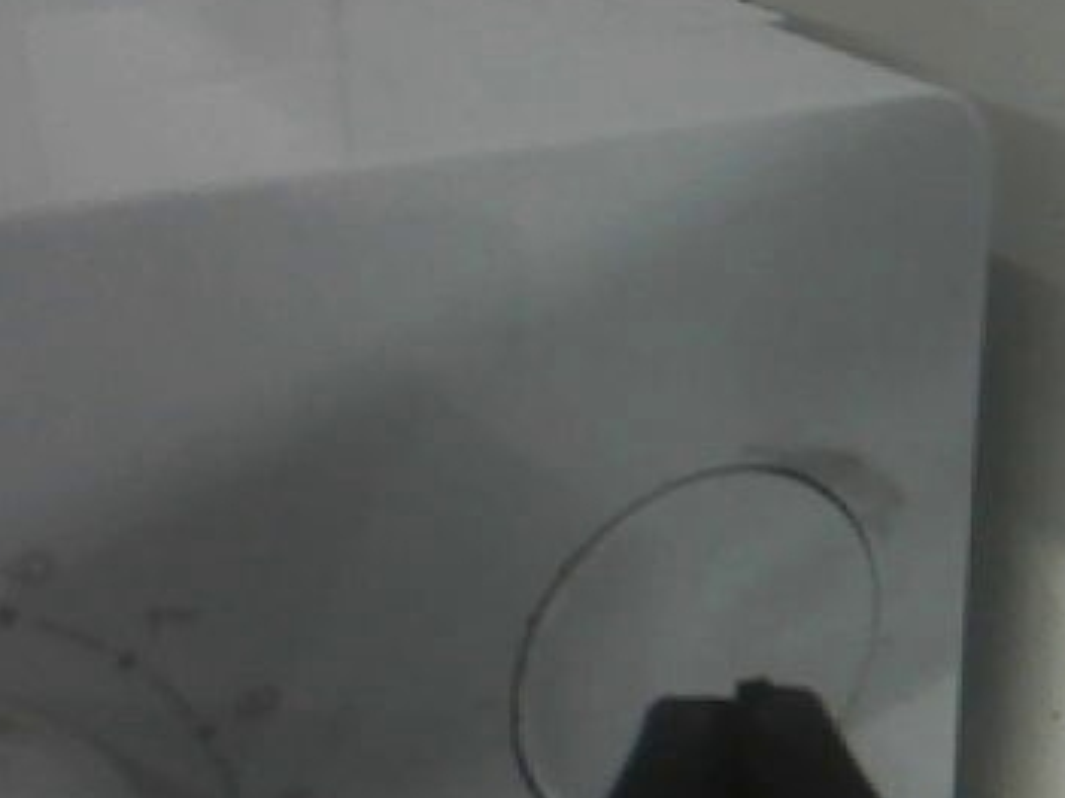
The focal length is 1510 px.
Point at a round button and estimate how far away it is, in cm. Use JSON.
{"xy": [720, 581], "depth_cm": 12.4}
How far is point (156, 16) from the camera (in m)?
0.15
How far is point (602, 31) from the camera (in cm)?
14.4
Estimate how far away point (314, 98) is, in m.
0.12
